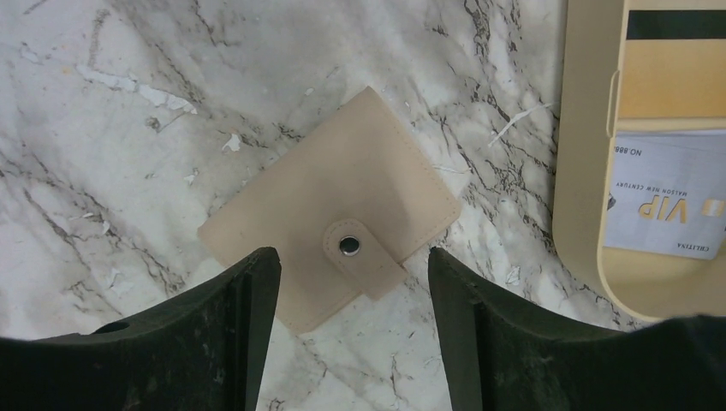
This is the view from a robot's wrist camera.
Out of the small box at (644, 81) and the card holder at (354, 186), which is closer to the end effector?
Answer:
That's the card holder.
